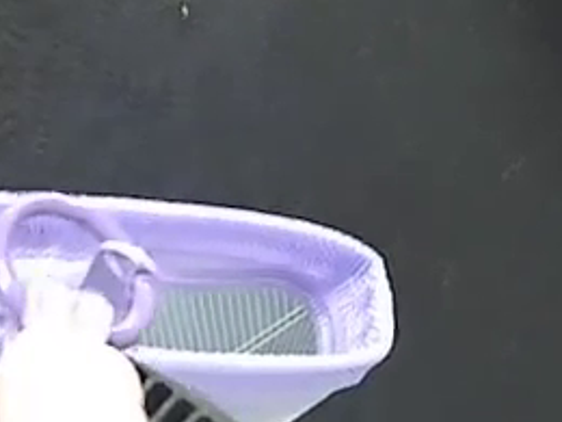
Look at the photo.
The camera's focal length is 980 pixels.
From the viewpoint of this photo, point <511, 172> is 44.5 cm away.
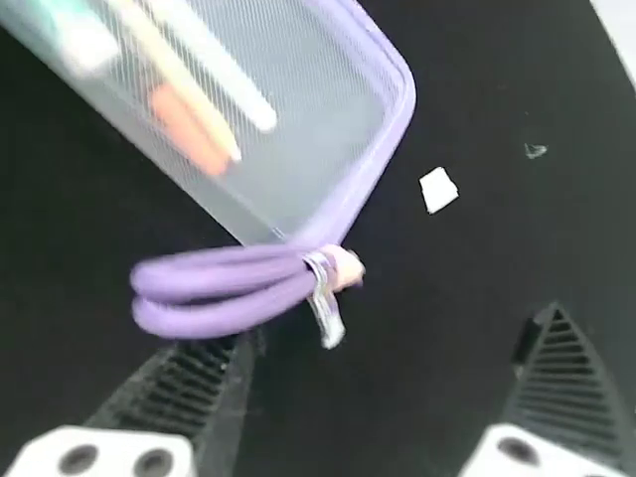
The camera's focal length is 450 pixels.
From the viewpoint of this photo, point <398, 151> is 26.6 cm away.
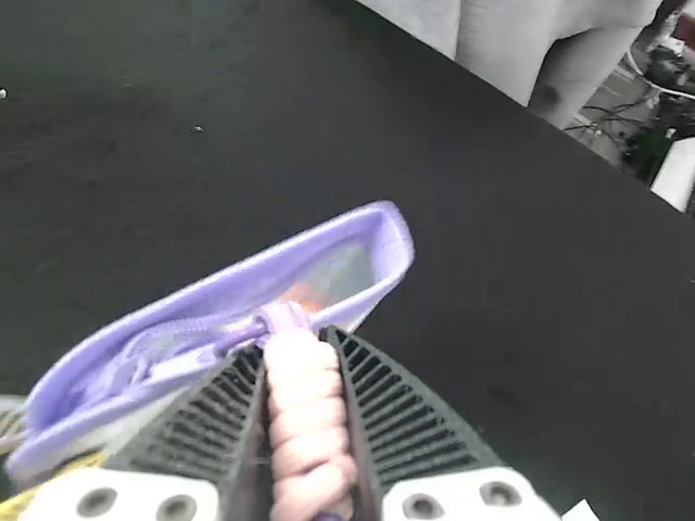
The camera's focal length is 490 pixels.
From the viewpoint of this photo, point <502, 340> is 36.3 cm away.
